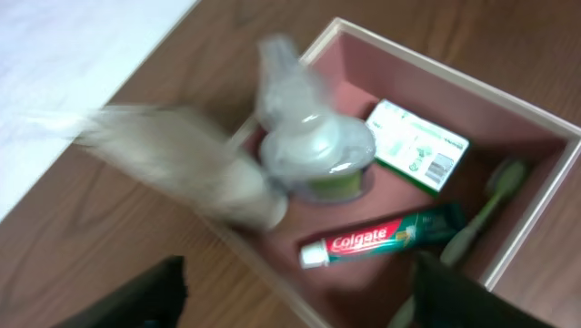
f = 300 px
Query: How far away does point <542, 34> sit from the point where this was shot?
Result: ~29.5 cm.
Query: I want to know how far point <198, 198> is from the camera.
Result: ~17.5 cm.
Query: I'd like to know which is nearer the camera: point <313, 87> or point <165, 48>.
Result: Point <313, 87>.
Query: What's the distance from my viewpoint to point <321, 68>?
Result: ~26.7 cm.
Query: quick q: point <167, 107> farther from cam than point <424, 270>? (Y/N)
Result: Y.
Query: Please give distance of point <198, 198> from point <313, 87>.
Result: ~9.2 cm.
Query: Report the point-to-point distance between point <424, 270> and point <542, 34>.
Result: ~34.0 cm.
